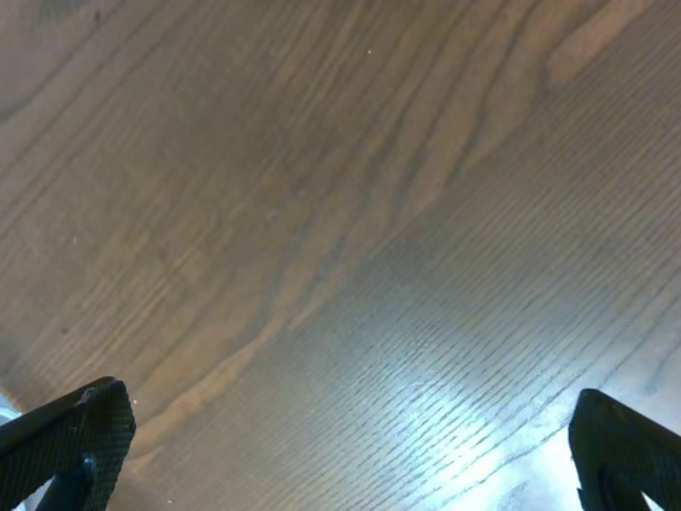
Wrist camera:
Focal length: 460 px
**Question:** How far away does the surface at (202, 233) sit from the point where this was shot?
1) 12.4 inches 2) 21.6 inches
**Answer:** 1) 12.4 inches

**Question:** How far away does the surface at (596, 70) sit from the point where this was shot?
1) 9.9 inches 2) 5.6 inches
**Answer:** 1) 9.9 inches

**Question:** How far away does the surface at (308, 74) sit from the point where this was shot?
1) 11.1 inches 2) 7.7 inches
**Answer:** 1) 11.1 inches

